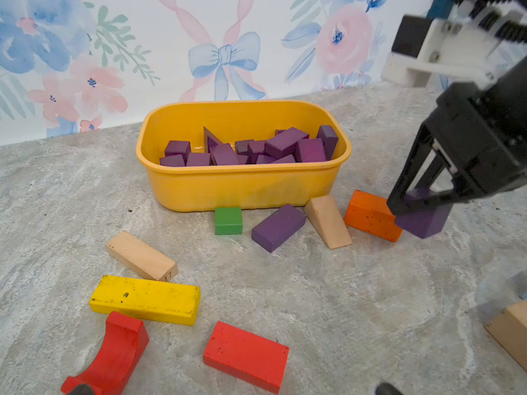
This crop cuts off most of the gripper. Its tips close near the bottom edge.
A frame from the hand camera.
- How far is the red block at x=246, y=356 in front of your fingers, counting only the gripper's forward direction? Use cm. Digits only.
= 9.1
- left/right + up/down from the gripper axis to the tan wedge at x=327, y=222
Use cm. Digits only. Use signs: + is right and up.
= +10.0, -4.9
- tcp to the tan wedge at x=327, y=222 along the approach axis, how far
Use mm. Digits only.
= 224
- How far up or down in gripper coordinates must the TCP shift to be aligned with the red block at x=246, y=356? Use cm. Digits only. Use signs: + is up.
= -8.9
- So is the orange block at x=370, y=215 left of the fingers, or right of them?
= right
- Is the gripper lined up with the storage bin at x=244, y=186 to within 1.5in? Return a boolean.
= True
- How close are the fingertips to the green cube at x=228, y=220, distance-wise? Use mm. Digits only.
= 231
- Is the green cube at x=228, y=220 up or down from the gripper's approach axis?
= down
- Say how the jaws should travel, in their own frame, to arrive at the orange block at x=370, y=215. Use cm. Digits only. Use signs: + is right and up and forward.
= +14.5, -4.1, +22.3
